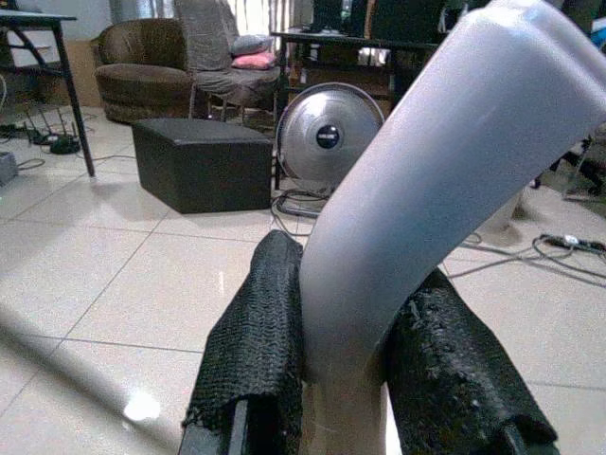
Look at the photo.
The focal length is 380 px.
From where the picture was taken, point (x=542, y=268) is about 1231 mm away.
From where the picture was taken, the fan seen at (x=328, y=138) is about 1357 mm away.
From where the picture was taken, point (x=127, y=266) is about 1112 mm away.
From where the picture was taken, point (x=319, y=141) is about 1366 mm away.
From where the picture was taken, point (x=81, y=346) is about 857 mm away.
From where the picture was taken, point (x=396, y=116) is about 64 mm away.
